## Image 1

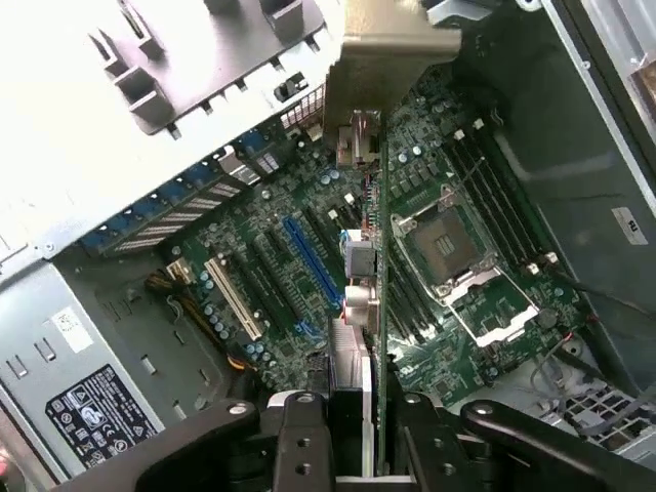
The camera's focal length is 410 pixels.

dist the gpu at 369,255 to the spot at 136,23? 0.355 m
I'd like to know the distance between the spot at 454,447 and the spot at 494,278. 0.327 m
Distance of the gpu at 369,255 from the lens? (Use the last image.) 0.135 m
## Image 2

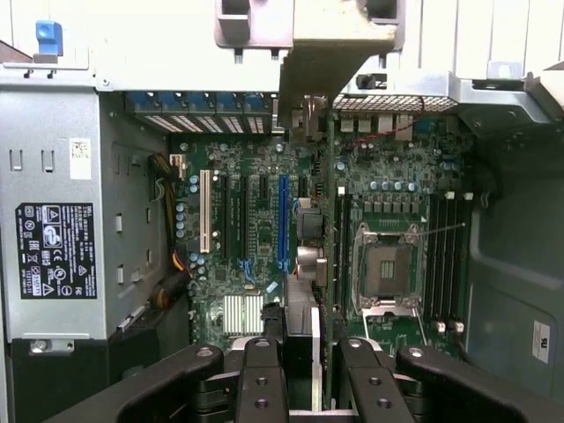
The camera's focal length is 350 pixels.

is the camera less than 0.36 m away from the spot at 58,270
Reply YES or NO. YES
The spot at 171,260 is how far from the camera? 0.369 m
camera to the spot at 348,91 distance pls 0.220 m
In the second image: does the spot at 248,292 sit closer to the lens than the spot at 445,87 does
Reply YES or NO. NO
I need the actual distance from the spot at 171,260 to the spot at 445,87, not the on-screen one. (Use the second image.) 0.297 m
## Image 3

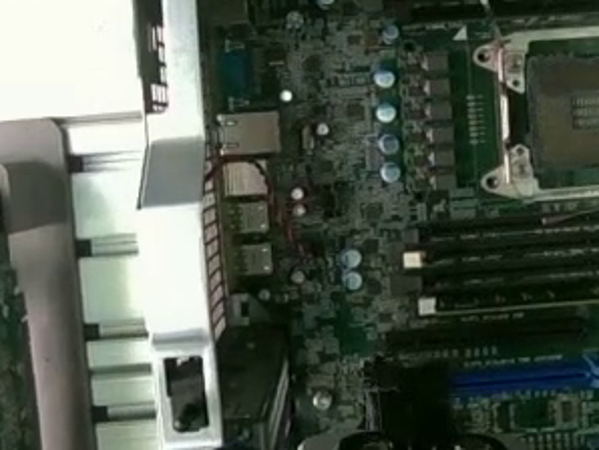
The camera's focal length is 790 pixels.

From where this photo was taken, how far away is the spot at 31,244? 0.380 m
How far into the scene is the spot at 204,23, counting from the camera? 0.225 m
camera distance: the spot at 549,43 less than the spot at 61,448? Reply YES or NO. YES
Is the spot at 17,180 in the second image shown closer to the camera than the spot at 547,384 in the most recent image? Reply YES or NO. YES
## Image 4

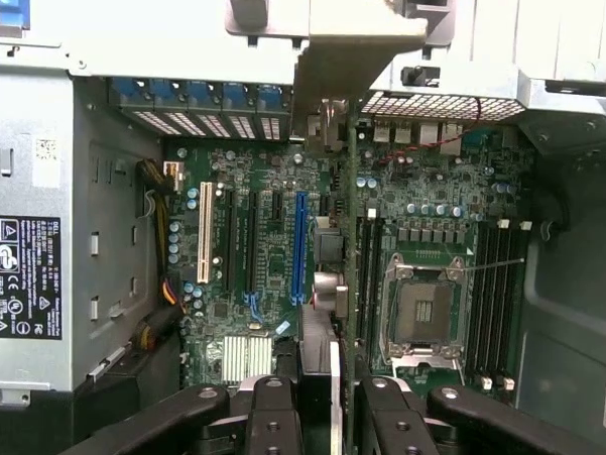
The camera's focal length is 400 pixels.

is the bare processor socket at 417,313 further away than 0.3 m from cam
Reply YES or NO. YES
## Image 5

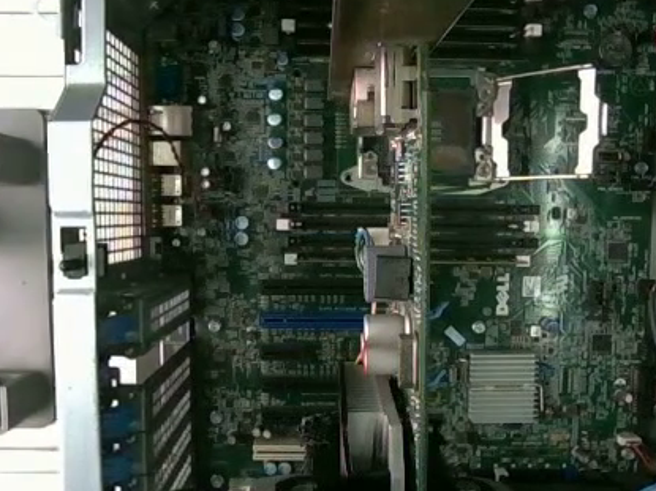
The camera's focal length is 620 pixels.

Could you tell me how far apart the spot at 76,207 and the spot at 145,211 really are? 0.115 m
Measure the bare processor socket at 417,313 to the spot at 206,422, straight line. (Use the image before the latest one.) 0.296 m
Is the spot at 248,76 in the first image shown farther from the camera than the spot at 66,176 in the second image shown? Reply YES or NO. YES
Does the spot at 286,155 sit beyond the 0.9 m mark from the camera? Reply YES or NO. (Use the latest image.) NO
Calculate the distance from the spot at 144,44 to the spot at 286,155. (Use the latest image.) 0.101 m
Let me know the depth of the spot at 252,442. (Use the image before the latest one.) 0.078 m
